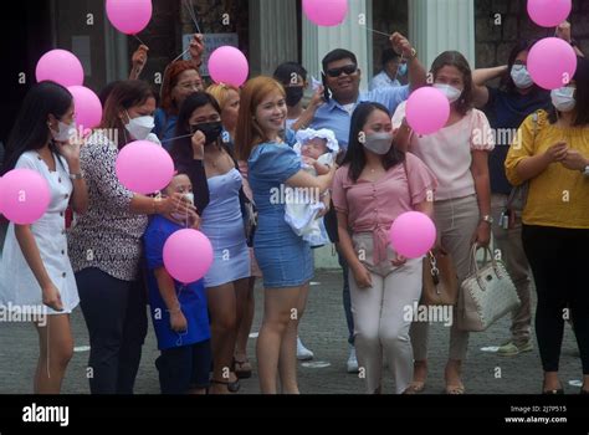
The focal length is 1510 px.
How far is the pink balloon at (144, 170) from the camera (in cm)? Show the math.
Edges: (115, 167), (174, 167)
Actual size ≈ 25.8 cm
Apparent size = 174 − 115 = 59 px
Depth = focal length × actual size / apparent size = 1510 × 25.8 / 59 = 660.3 cm
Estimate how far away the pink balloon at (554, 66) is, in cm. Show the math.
Edges: (551, 37), (551, 89)
Actual size ≈ 25.5 cm
Apparent size = 89 − 37 = 52 px
Depth = focal length × actual size / apparent size = 1510 × 25.5 / 52 = 740.5 cm
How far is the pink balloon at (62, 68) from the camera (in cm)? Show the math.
Edges: (35, 70), (83, 70)
Actual size ≈ 23.5 cm
Apparent size = 83 − 35 = 48 px
Depth = focal length × actual size / apparent size = 1510 × 23.5 / 48 = 739.3 cm
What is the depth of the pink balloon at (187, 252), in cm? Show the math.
Edges: (187, 228), (187, 283)
Actual size ≈ 24.7 cm
Apparent size = 283 − 228 = 55 px
Depth = focal length × actual size / apparent size = 1510 × 24.7 / 55 = 678.1 cm
